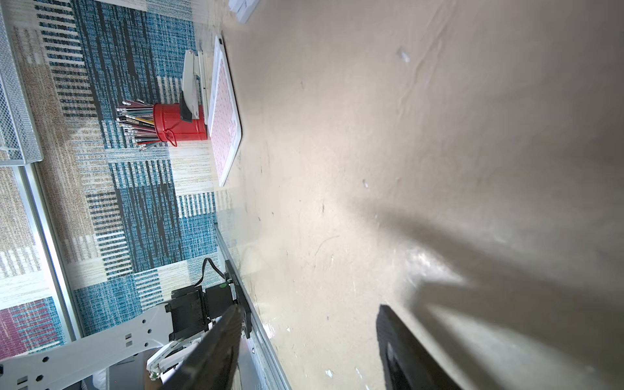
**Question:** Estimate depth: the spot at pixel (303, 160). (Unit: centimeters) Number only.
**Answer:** 16.3

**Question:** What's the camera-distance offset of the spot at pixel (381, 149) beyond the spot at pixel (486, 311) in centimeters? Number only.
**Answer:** 2.8

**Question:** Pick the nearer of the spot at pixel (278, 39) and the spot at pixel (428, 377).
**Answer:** spot at pixel (428, 377)

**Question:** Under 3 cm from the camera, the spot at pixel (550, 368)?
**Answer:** Nope

